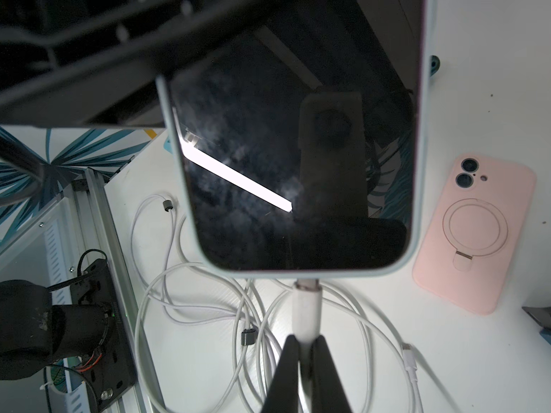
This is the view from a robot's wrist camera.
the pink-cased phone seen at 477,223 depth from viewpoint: 25.0 cm.
